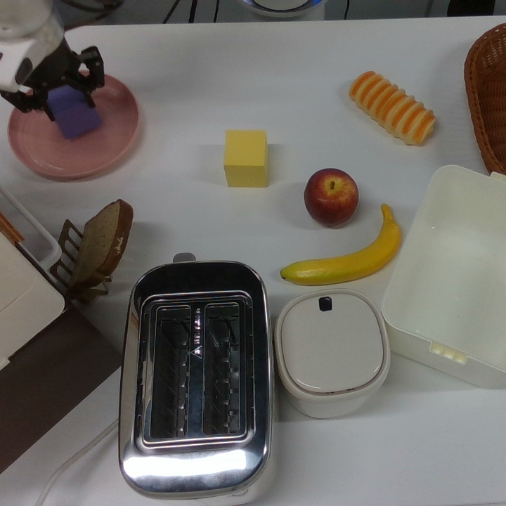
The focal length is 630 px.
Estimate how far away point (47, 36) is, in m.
0.736
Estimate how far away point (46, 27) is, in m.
0.725
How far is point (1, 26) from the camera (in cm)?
69.3
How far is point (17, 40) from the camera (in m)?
0.714
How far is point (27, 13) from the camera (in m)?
0.693
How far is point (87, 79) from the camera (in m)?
0.896
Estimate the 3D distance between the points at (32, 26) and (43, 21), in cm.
1.6
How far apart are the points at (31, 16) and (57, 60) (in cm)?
8.9
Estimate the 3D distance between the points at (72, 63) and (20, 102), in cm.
9.5
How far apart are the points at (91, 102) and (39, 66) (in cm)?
15.1
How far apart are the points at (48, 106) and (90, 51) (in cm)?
11.0
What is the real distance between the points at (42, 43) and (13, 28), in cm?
4.1
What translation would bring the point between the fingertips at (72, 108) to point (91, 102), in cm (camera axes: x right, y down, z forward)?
3.3, -0.7, -0.9
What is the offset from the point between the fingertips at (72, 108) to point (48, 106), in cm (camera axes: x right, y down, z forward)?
-1.9, 0.6, -3.7
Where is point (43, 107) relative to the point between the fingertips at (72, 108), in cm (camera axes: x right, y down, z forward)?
-1.9, 1.1, -5.2
